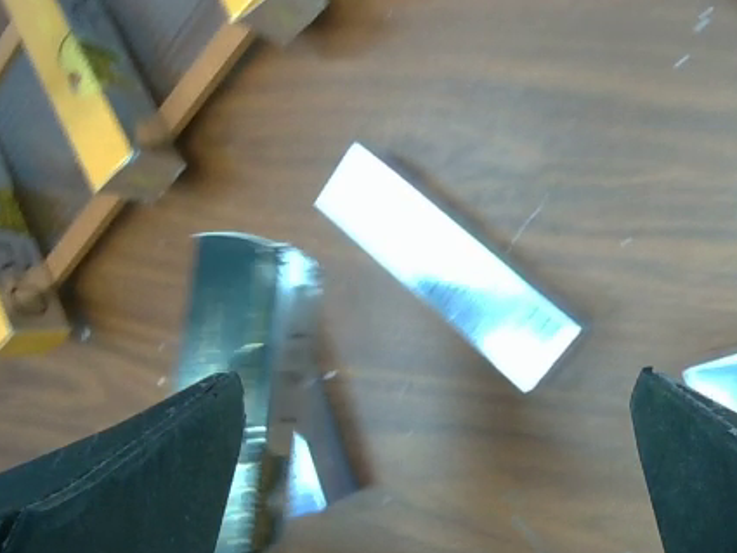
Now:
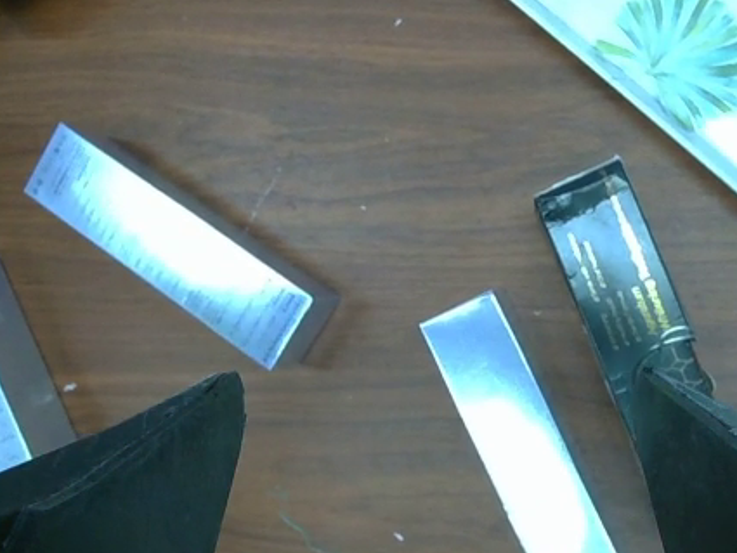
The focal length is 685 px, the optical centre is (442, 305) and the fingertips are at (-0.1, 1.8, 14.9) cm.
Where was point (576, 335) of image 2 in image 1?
out of view
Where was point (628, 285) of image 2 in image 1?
out of view
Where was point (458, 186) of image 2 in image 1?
[728, 230]
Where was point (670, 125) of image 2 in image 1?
out of view
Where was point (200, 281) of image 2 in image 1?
[462, 296]
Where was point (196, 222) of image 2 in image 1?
[465, 242]
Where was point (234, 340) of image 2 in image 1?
[488, 354]
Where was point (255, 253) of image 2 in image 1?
[516, 276]
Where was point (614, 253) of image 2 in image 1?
out of view
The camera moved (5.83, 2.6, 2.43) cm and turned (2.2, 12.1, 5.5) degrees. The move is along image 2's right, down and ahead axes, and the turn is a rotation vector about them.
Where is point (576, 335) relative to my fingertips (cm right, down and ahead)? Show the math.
In image 1: out of view, so can't triangulate
Depth by eye ≈ 34.1 cm
Right of the camera = (x − centre x) × depth ÷ focal length = (576 − 442) × 34.1 ÷ 685 = 6.7 cm
Down from the camera = (y − centre y) × depth ÷ focal length = (335 − 305) × 34.1 ÷ 685 = 1.5 cm
From the fingertips = (right, down, depth) − fingertips = (6.7, 1.5, 34.1) − (-0.1, 1.8, 14.9) = (6.8, -0.3, 19.2) cm
Is that point where the fingertips would close? no
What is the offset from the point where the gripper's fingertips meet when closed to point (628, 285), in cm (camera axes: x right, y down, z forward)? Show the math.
In image 1: out of view, so can't triangulate
Depth by eye ≈ 28.9 cm
Right of the camera = (x − centre x) × depth ÷ focal length = (628 − 442) × 28.9 ÷ 685 = 7.8 cm
Down from the camera = (y − centre y) × depth ÷ focal length = (285 − 305) × 28.9 ÷ 685 = -0.8 cm
From the fingertips = (right, down, depth) − fingertips = (7.8, -0.8, 28.9) − (-0.1, 1.8, 14.9) = (7.9, -2.6, 14.0) cm
Is that point where the fingertips would close? no
